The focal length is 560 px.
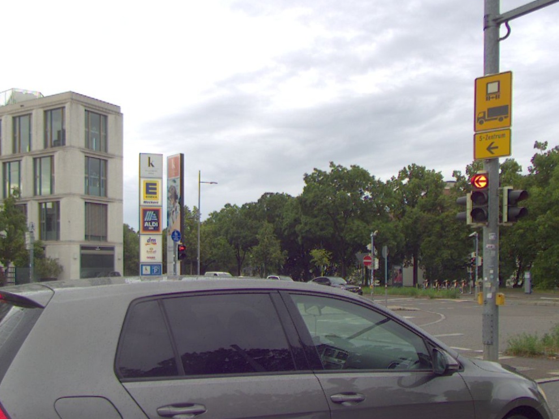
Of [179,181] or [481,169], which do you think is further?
[481,169]

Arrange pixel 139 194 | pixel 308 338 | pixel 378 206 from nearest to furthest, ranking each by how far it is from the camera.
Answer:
1. pixel 308 338
2. pixel 139 194
3. pixel 378 206

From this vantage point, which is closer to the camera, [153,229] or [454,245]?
[153,229]

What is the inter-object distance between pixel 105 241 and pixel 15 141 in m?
12.3

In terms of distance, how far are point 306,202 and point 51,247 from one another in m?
30.4

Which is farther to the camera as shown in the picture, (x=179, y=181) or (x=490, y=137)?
(x=179, y=181)

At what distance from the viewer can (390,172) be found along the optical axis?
252 ft

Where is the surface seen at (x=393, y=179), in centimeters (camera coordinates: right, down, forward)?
(1467, -359, 7551)

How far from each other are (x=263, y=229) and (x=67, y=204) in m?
21.3

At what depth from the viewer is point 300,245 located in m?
74.1

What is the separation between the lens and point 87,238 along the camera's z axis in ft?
158

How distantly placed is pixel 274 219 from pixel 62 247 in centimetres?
2860

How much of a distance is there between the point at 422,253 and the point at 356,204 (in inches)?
351

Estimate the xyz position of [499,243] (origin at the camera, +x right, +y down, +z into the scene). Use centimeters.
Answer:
(2061, 325, 5525)

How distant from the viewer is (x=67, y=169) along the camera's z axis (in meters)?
46.8

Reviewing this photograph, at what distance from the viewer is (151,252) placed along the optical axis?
3861cm

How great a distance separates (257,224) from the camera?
69978mm

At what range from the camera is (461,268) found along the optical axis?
59901mm

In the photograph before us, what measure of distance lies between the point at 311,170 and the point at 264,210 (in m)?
9.67

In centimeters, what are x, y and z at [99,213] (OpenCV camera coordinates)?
(-1656, 33, 4997)

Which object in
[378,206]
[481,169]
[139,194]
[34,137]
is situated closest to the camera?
[139,194]

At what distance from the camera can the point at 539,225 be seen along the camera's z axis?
51.5 metres

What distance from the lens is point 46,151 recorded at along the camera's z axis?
4824 centimetres
